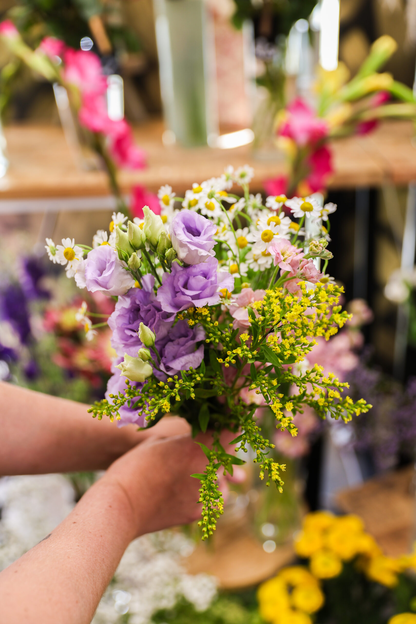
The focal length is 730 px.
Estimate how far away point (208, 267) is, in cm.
64.9
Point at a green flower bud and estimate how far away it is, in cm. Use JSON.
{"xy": [152, 226], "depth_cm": 64.7}
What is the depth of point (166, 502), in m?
0.82
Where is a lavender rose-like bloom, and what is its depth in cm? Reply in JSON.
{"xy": [137, 315], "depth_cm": 68.3}
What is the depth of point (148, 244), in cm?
66.2
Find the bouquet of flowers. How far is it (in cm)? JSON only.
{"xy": [216, 317], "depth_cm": 72.2}
